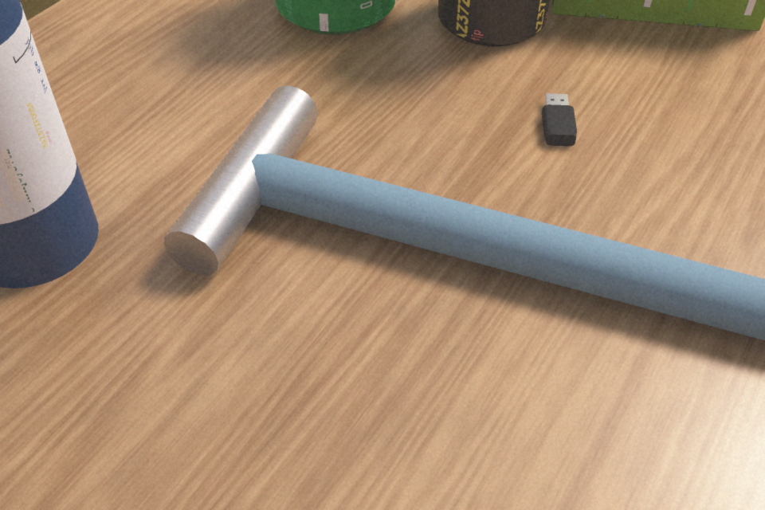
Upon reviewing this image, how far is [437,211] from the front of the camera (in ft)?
1.23

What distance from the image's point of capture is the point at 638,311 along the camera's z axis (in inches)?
14.54

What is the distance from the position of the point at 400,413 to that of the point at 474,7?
0.26 metres

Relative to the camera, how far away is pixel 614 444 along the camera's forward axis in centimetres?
32.6

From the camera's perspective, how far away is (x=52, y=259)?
0.37 meters

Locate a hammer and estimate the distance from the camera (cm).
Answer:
(441, 228), 37.3 cm

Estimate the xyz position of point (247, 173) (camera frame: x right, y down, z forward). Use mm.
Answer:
(-62, -38, 392)

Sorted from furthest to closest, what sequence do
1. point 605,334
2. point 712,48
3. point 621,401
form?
1. point 712,48
2. point 605,334
3. point 621,401

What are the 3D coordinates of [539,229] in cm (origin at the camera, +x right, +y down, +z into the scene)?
(6.8, -1.1, 36.7)

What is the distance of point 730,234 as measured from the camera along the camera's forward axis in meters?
0.40

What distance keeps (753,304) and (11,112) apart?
29.9cm

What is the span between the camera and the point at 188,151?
439 millimetres

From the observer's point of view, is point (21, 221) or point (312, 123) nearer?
point (21, 221)

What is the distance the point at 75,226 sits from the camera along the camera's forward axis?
1.232 feet

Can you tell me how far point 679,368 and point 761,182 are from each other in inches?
5.12

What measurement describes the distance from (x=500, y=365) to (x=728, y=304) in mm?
95

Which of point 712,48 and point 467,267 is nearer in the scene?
point 467,267

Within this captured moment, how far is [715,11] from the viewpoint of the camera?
0.51 m
